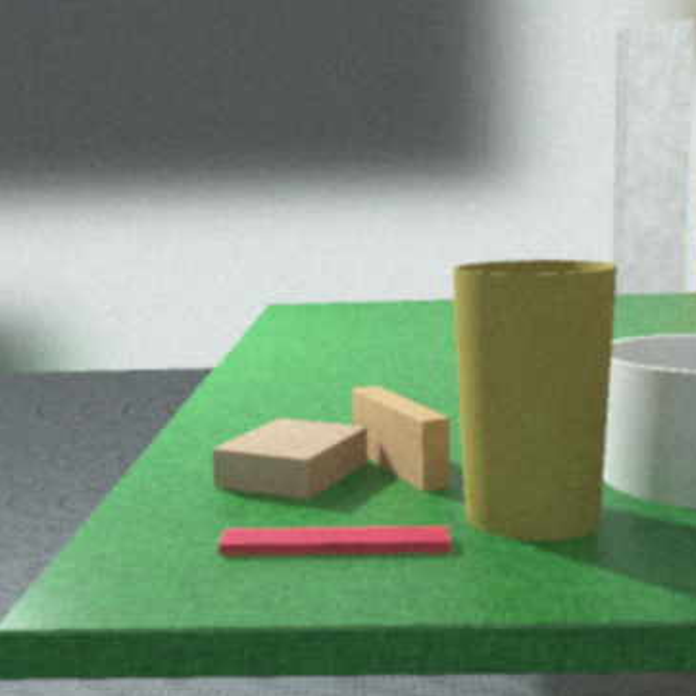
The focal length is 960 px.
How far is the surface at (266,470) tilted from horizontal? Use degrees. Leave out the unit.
90
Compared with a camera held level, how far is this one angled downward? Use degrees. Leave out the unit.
10
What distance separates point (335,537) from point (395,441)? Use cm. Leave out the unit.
16.4
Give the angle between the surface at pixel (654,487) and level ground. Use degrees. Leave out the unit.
82
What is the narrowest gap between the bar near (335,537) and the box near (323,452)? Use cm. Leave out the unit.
8.1
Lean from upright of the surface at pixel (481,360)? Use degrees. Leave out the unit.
3
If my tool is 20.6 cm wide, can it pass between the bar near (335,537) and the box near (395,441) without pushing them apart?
No.
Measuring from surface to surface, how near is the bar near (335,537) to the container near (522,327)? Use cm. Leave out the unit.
2.6
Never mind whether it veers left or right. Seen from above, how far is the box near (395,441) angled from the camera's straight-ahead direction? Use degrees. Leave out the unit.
22
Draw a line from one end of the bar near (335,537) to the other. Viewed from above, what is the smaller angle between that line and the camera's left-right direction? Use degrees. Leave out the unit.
2
